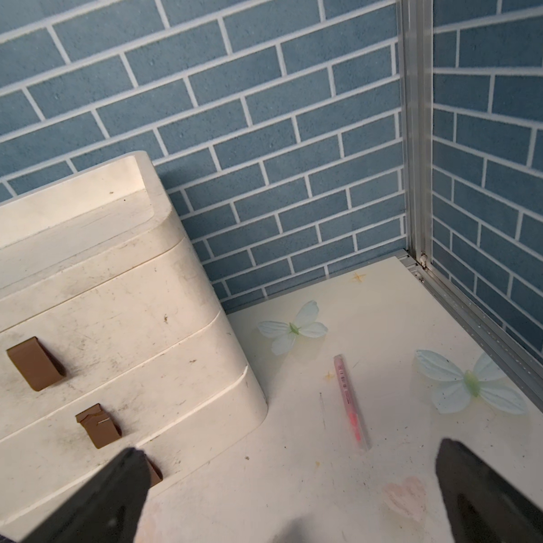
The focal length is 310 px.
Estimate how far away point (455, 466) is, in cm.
8.2
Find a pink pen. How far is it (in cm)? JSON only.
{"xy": [338, 359], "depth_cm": 40.7}
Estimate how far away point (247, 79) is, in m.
0.40
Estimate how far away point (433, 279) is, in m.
0.55
